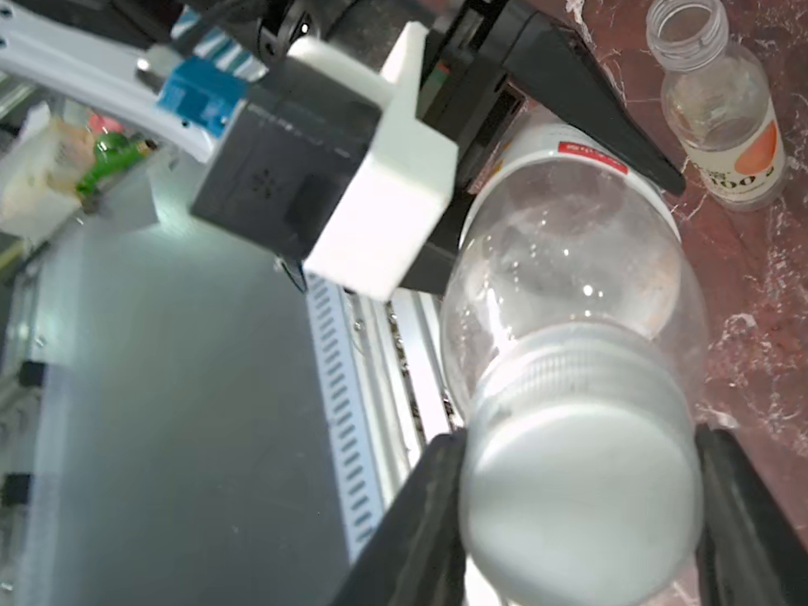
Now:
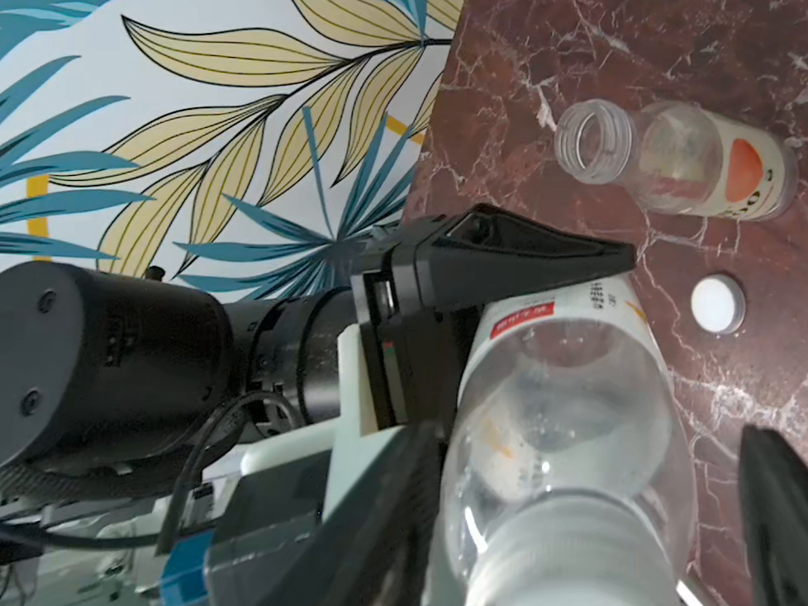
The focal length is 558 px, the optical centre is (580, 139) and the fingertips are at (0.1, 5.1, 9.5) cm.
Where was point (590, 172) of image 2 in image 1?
[665, 49]
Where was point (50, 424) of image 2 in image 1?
out of view
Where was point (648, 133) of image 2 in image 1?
[728, 58]
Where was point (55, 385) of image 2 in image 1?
out of view
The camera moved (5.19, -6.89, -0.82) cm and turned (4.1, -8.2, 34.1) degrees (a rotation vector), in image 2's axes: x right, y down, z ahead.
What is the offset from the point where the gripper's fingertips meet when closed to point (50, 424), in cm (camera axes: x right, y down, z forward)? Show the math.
Match in image 1: out of view, so can't triangulate
Depth by eye ~ 15.4 cm
Right of the camera ~ -14.7 cm
Down from the camera ~ 7.4 cm
From the fingertips = (right, down, depth) - fingertips = (-14.7, 7.4, 15.4) - (0.1, 5.1, 9.5) = (-14.8, 2.3, 5.9) cm
Between the fingers? no
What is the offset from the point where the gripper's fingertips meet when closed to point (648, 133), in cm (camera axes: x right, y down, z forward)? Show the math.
Match in image 1: (728, 58)
Lens distortion: small
Corrected for the turn = (728, 58) rotated by (-4.1, 8.2, -34.1) degrees = (747, -1)
Parallax in y = -1 - 133 = -134 px
Pixels from centre = -1 - 139 = -140 px
Depth = (focal length * move down - pixels from centre * move ahead) / parallax = (558 * (-6.89) - (-140) * (-0.82)) / (-134) = (-3844.62 - 114.8) / (-134) = -3959.42 / (-134) = 29.5 cm
Right of the camera = (x - centre x) * depth / focal length = (648 - 580) * 29.5 / 558 = 3.6 cm
Down from the camera = (y - centre y) * depth / focal length = (133 - 139) * 29.5 / 558 = -0.3 cm
From the fingertips = (right, down, depth) - fingertips = (3.6, -0.3, 29.5) - (0.1, 5.1, 9.5) = (3.5, -5.4, 20.0) cm
Between the fingers? no
